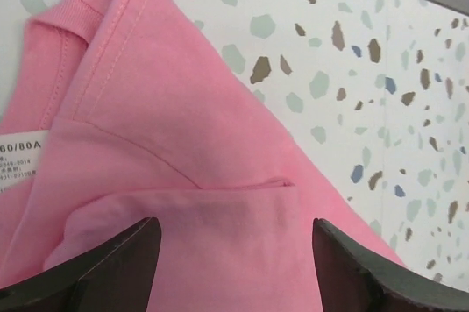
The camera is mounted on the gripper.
Euclidean distance, fingertips → the pink cloth at 159,136? Use centimetres.
Distance is 6.2cm.
Hey, is the white size label at 5,159 within 20cm of your fingertips right now? Yes or no?
yes
